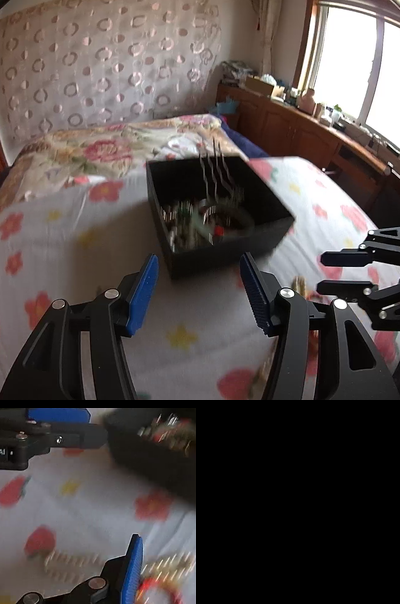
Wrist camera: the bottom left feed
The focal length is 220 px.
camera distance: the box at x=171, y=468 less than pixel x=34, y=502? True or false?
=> true
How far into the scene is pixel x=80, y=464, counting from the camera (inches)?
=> 10.1 inches
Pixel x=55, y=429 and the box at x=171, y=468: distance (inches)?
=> 3.6 inches
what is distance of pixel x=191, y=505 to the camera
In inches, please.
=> 7.0 inches
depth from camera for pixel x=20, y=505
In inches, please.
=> 9.6 inches
